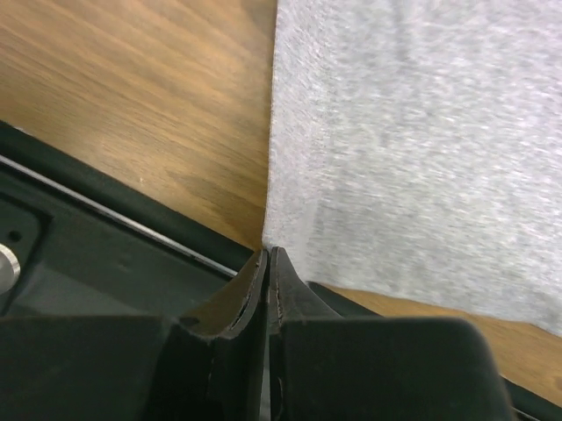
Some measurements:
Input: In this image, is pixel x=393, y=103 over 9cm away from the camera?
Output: yep
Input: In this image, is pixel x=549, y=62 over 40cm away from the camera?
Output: nope
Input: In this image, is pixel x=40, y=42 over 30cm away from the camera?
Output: nope
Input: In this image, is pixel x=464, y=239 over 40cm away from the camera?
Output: nope
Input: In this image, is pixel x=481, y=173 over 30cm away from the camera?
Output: nope
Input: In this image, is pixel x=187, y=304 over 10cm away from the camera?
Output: yep
